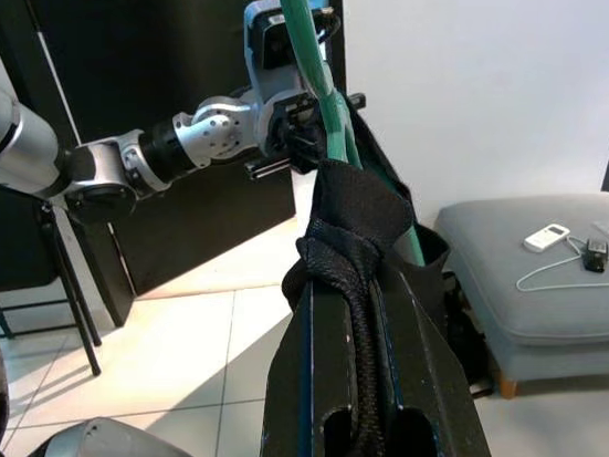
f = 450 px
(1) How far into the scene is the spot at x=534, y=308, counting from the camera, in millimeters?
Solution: 866mm
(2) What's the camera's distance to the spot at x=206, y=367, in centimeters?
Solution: 122.5cm
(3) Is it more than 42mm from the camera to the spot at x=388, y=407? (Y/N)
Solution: Y
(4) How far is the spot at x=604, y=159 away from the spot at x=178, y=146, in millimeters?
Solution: 1132mm
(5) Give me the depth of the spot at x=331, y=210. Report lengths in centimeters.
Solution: 9.2cm
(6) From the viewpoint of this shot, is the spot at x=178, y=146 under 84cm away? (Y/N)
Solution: Y
